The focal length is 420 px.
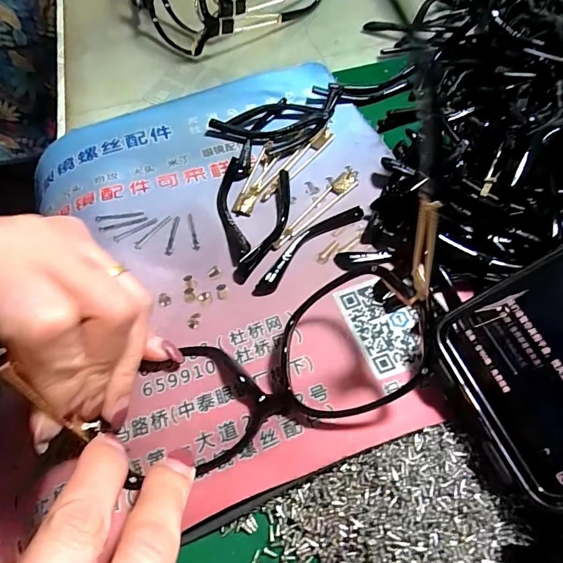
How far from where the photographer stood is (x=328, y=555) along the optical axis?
157 mm

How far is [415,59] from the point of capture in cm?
30.8

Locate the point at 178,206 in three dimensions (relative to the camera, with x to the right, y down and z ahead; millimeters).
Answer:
(-58, -42, 239)

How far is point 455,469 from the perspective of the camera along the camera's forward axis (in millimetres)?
162

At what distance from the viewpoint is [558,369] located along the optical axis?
15.2cm

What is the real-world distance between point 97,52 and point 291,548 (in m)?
0.37

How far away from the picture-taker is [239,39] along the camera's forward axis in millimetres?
330

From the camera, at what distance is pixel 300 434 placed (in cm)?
17.6

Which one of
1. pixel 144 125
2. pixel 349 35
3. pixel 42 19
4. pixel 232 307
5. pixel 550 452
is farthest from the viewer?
pixel 42 19

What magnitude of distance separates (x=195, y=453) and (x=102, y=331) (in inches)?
2.61

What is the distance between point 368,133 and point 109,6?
280mm

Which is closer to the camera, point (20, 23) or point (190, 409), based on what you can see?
point (190, 409)

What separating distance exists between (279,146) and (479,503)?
212 mm

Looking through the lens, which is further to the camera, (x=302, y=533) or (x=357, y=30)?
(x=357, y=30)

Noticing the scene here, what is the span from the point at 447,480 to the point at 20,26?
135.5 centimetres

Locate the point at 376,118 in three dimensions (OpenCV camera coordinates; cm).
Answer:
(6.2, -10.6, 27.7)

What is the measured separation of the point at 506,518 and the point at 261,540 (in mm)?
92

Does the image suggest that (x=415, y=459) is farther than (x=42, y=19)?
No

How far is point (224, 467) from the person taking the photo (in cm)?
17.5

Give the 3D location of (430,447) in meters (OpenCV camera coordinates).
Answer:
(0.059, 0.065, 0.167)

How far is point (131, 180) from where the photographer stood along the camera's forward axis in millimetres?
252

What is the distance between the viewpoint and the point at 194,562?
0.16 m

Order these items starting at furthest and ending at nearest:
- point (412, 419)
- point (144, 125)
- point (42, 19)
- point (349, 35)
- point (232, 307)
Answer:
point (42, 19), point (349, 35), point (144, 125), point (232, 307), point (412, 419)
